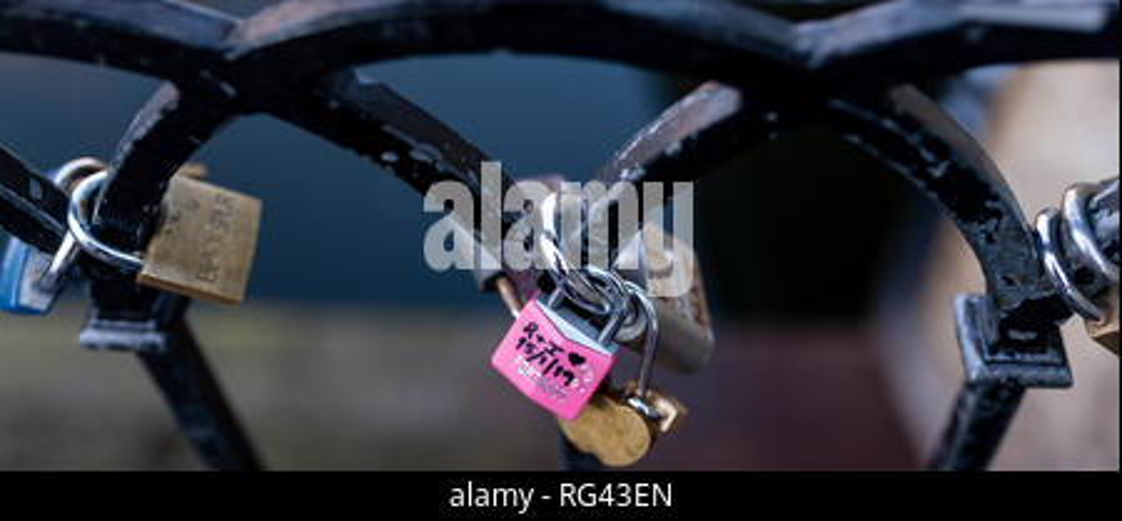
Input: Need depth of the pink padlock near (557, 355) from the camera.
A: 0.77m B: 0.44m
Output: B: 0.44m
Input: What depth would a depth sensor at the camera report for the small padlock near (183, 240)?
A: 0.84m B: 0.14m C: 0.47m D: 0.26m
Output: C: 0.47m
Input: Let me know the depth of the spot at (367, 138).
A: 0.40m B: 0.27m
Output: A: 0.40m
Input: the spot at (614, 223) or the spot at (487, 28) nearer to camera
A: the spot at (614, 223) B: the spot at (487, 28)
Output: B: the spot at (487, 28)
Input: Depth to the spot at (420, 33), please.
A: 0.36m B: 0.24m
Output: A: 0.36m
